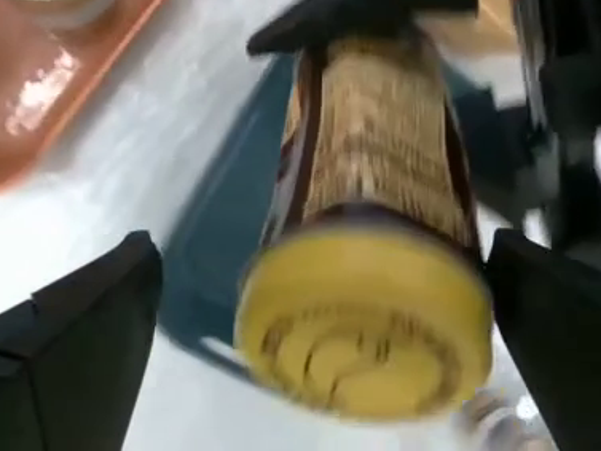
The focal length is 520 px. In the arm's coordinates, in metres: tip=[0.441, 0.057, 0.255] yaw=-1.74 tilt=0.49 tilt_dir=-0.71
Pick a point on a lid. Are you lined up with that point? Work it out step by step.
Lid: at (367, 325)
Going straight down, the gripper lands at: (323, 259)
Gap right in the picture ~ 0.001 m
Gap up in the picture ~ -0.009 m
Picture right, in the arm's axes = (cos(yaw), sin(yaw)) = (cos(-1.74), sin(-1.74)) = (-0.168, -0.986)
Picture up, in the arm's axes = (-sin(yaw), cos(yaw)) = (0.986, -0.168)
Move = gap right * picture right + gap up * picture up = 0.001 * (-0.168, -0.986) + (-0.009) * (0.986, -0.168) = (-0.009, 0.001) m
Target = tip + move = (0.441, 0.057) + (-0.009, 0.001) = (0.432, 0.058) m
Length of the move = sqrt((-0.009)**2 + 0.001**2) = 0.009 m
Lined up (within 0.02 m)? 0.009 < 0.02, so yes
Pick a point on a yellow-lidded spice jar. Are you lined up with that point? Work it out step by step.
Yellow-lidded spice jar: at (375, 180)
Going straight down, the gripper lands at: (323, 259)
Gap right in the picture ~ 0.006 m
Gap up in the picture ~ 0.016 m
Picture right, in the arm's axes = (cos(yaw), sin(yaw)) = (cos(-1.74), sin(-1.74)) = (-0.168, -0.986)
Picture up, in the arm's axes = (-sin(yaw), cos(yaw)) = (0.986, -0.168)
Move = gap right * picture right + gap up * picture up = 0.006 * (-0.168, -0.986) + 0.016 * (0.986, -0.168) = (0.015, -0.009) m
Target = tip + move = (0.441, 0.057) + (0.015, -0.009) = (0.456, 0.048) m
Length of the move = sqrt(0.015**2 + (-0.009)**2) = 0.017 m
Lined up (within 0.02 m)? 0.017 < 0.02, so yes
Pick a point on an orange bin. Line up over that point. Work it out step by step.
Orange bin: at (0, 139)
Going straight down, the gripper lands at: (323, 259)
Gap right in the picture ~ -0.116 m
Gap up in the picture ~ 0.049 m
Picture right, in the arm's axes = (cos(yaw), sin(yaw)) = (cos(-1.74), sin(-1.74)) = (-0.168, -0.986)
Picture up, in the arm's axes = (-sin(yaw), cos(yaw)) = (0.986, -0.168)
Move = gap right * picture right + gap up * picture up = -0.116 * (-0.168, -0.986) + 0.049 * (0.986, -0.168) = (0.068, 0.106) m
Target = tip + move = (0.441, 0.057) + (0.068, 0.106) = (0.509, 0.163) m
Length of the move = sqrt(0.068**2 + 0.106**2) = 0.126 m
Lined up already (within 0.02 m)? 0.126 >= 0.02, so no
